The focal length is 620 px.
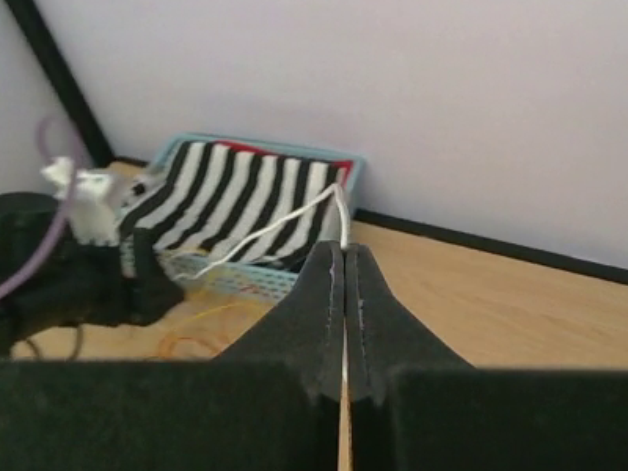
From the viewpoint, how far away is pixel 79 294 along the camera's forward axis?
593mm

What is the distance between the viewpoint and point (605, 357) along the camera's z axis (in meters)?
0.662

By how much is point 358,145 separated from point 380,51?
157mm

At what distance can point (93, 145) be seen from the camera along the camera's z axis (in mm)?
1034

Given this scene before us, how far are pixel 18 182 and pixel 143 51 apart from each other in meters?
0.292

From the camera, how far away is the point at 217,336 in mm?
774

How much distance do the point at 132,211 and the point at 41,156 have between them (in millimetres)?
256

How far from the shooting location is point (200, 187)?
2.813ft

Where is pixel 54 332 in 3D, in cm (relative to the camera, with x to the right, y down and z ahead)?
(-33.3, 12.3, 83.3)

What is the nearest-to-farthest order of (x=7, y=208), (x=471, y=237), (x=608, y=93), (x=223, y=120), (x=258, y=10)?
(x=7, y=208) → (x=608, y=93) → (x=258, y=10) → (x=471, y=237) → (x=223, y=120)

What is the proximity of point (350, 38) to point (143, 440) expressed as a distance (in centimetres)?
67.9

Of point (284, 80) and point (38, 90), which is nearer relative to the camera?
point (284, 80)

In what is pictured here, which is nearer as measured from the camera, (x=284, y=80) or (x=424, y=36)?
(x=424, y=36)

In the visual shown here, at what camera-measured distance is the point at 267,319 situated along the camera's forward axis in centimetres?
9.8

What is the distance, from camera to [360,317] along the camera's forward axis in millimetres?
97

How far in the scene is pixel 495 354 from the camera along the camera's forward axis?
691mm

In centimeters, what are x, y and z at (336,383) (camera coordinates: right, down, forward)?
(0.3, 1.6, 6.9)

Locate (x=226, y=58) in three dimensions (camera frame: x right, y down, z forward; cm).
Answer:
(-11.1, -22.6, 78.1)

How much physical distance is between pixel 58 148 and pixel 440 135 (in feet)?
2.030

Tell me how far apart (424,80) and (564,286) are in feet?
0.984

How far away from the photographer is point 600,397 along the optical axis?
33 mm

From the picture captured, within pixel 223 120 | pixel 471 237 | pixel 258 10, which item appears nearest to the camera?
pixel 258 10

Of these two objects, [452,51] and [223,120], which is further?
[223,120]
